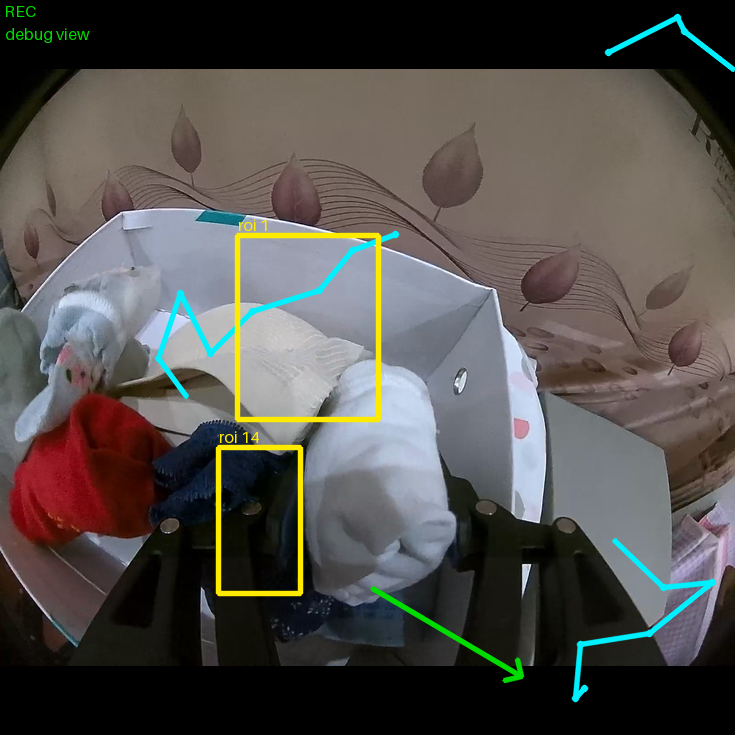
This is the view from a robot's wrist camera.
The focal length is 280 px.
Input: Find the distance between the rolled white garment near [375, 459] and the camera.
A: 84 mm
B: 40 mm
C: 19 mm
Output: A
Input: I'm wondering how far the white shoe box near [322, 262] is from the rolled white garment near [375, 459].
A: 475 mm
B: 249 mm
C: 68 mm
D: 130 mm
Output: D
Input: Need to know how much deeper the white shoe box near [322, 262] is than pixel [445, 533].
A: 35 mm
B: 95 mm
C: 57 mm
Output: B
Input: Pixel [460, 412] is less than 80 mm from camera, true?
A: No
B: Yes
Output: A
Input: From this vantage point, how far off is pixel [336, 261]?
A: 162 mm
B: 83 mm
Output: A
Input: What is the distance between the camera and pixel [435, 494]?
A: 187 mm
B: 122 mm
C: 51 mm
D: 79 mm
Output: D
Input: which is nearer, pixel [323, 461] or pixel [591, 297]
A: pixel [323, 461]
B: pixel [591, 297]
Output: A
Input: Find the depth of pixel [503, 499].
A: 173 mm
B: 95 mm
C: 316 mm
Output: B
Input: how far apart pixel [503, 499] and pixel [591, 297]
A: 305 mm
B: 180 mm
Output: A
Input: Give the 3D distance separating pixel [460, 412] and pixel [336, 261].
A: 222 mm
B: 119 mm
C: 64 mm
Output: B
